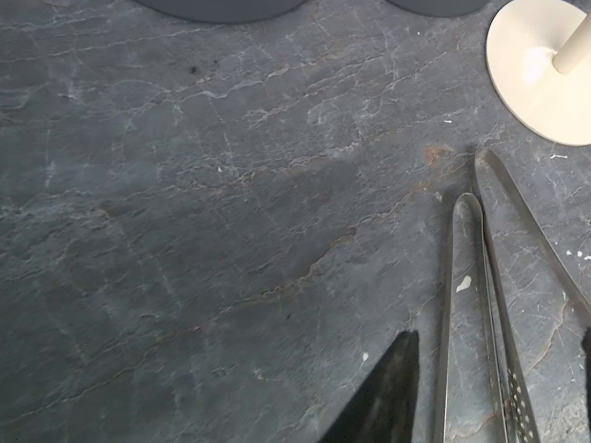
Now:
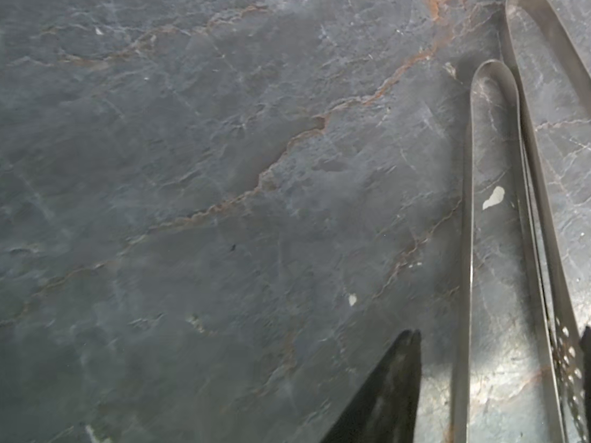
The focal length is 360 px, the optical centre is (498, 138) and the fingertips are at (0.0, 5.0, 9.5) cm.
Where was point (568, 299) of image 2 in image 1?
[516, 353]
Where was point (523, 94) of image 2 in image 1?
[484, 213]
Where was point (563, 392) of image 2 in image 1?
[512, 425]
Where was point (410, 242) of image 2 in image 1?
[407, 315]
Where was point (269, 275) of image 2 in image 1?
[310, 337]
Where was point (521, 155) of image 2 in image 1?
[483, 254]
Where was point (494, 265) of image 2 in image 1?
[463, 332]
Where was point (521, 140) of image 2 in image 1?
[483, 244]
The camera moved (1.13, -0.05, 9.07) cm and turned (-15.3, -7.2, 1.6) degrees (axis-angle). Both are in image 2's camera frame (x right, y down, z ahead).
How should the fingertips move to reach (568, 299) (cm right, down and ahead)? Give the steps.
Same point in image 1: (516, 353)
Lens distortion: small, but non-square pixels can throw off triangulation
Estimated depth ≈ 14.7 cm
Right of the camera ≈ 2.8 cm
Down from the camera ≈ 6.1 cm
From the fingertips = (right, down, depth) - fingertips = (2.8, 6.1, 14.7) - (0.0, 5.0, 9.5) = (2.8, 1.1, 5.2) cm
Between the fingers? no
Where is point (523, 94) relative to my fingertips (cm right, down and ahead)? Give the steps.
Same point in image 1: (484, 213)
Lens distortion: small, but non-square pixels can throw off triangulation
Estimated depth ≈ 15.2 cm
Right of the camera = (x - centre x) · depth / focal length = (523 - 498) · 15.2 / 360 = 1.1 cm
Down from the camera = (y - centre y) · depth / focal length = (94 - 138) · 15.2 / 360 = -1.9 cm
From the fingertips = (right, down, depth) - fingertips = (1.1, -1.9, 15.2) - (0.0, 5.0, 9.5) = (1.1, -6.9, 5.7) cm
Between the fingers? no
